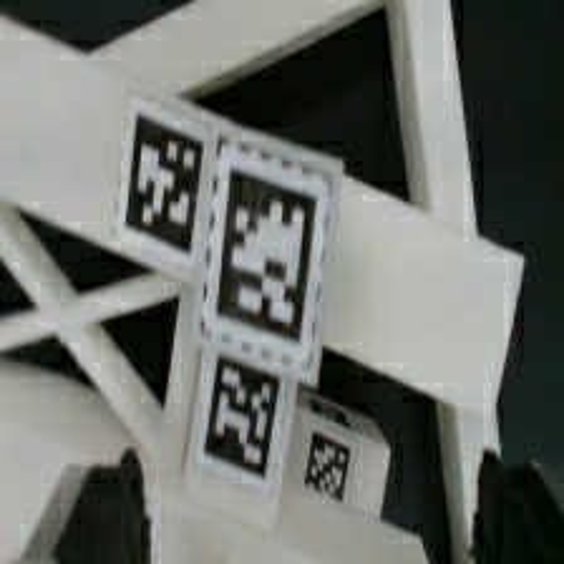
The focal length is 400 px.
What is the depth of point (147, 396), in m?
0.14
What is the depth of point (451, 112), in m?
0.18
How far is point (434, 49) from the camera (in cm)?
18.2
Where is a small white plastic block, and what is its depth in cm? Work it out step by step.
Location: (242, 414)
Edge pixels: (193, 433), (285, 448)
Size in the image = √((285 − 193)² + (448 − 433)²) = 93 px
Actual size ≈ 2.9 cm
Depth = focal length × actual size ÷ size in the image = 400 × 2.9 ÷ 93 = 12.5 cm
